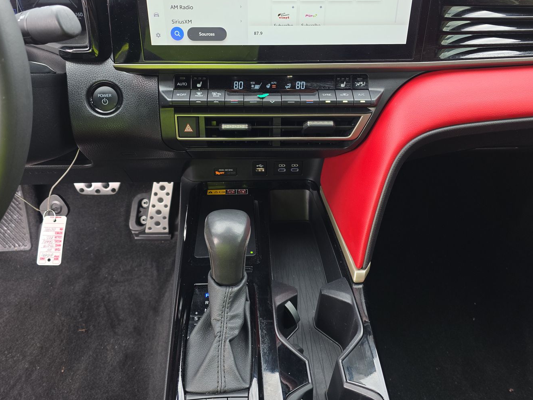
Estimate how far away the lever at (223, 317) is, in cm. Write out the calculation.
Endpoints: (218, 210), (217, 393)
Actual span ≈ 18.0 cm
Apparent span = √((218 - 217)² + (393 - 210)²) = 183 px
Focal length ≈ 430 px
Depth = focal length · actual span / apparent span = 430 · 18.0 / 183 = 42.3 cm
